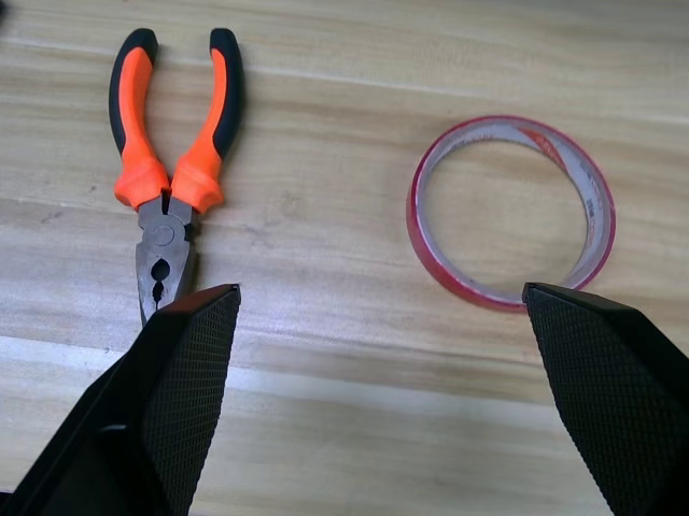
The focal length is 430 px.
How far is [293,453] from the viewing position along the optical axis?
167 mm

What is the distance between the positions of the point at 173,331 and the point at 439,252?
13.0cm

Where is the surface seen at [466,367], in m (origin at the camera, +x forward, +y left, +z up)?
(0.179, -0.054, -0.046)

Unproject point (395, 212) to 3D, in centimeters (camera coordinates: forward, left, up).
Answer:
(19.6, -2.6, 2.1)

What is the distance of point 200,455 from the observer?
0.078 meters

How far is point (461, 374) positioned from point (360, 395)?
0.143ft

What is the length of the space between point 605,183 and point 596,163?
16 mm

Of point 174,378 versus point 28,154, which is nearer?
point 174,378

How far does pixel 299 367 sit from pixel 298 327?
0.016 metres

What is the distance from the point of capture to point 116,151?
0.197 meters

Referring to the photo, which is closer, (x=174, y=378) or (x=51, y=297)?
(x=174, y=378)

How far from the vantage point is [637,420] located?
2.54 inches

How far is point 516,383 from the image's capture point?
17.9 centimetres

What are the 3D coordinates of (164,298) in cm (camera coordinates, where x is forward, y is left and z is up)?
(16.7, 7.0, -1.6)

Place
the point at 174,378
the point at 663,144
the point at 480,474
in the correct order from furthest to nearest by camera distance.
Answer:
the point at 663,144 > the point at 480,474 > the point at 174,378

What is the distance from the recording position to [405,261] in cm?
19.0

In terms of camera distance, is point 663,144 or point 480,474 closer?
point 480,474

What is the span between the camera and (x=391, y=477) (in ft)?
0.546

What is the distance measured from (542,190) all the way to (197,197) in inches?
6.28

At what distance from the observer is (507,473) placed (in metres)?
0.169

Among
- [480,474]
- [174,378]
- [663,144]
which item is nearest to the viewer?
[174,378]

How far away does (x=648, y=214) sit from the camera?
0.662ft

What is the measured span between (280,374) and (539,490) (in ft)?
0.375
